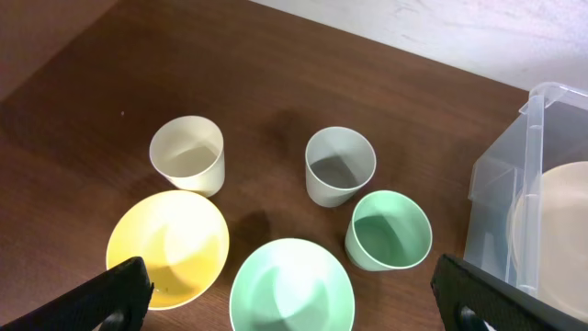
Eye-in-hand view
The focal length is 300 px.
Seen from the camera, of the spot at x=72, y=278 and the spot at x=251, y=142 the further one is the spot at x=251, y=142.
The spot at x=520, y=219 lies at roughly 25 cm from the camera.
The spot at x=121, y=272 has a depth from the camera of 8 cm.
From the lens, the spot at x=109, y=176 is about 39 cm away.
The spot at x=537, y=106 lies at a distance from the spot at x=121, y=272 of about 36 cm.
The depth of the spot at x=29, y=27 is 49 cm.
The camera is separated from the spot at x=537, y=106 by 29 cm.
